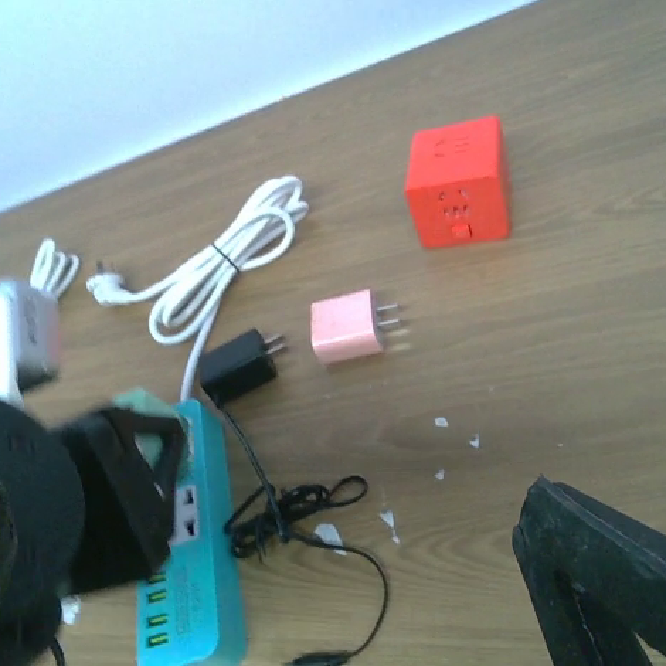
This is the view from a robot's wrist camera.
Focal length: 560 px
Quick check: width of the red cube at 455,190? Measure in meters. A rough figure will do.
Somewhere near 0.06 m.

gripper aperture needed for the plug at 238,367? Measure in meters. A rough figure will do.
It's about 0.04 m across.

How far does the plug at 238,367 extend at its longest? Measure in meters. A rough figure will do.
I'd guess 0.07 m.

